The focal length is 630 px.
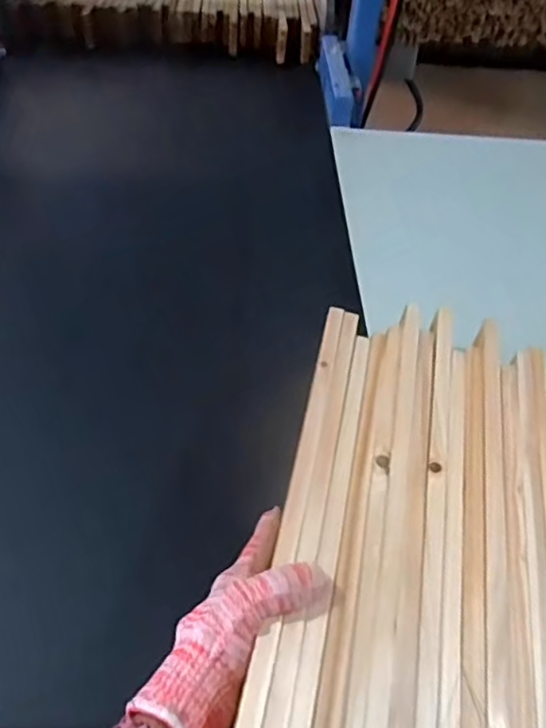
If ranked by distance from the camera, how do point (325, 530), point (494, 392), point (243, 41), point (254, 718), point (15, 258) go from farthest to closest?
1. point (243, 41)
2. point (15, 258)
3. point (494, 392)
4. point (325, 530)
5. point (254, 718)

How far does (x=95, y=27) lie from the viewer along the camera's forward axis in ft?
3.834

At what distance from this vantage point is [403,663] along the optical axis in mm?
402

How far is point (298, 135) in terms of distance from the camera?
119.1 cm

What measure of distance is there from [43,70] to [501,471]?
1015 millimetres

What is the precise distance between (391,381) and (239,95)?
0.802 metres

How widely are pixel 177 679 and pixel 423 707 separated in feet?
0.496

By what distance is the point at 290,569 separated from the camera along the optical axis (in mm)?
409

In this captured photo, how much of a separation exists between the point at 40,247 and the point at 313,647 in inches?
23.59

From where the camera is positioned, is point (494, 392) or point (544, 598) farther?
point (494, 392)

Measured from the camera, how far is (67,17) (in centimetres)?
120.3

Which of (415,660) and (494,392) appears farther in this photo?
(494,392)

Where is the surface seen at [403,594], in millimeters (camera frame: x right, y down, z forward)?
(89, 157, 430)

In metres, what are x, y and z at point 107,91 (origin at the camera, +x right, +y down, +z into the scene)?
(-0.263, -0.434, 0.999)

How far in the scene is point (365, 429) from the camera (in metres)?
0.522

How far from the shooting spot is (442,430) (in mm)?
531

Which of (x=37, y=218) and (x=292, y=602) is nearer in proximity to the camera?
(x=292, y=602)

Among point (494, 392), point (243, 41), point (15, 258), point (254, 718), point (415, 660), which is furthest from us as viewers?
point (243, 41)

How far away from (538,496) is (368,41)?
890mm

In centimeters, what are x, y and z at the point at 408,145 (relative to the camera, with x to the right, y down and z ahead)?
(23.3, -37.4, 106.9)

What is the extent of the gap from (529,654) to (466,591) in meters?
0.053

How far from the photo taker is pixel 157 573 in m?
0.668

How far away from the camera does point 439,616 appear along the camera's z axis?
425 millimetres
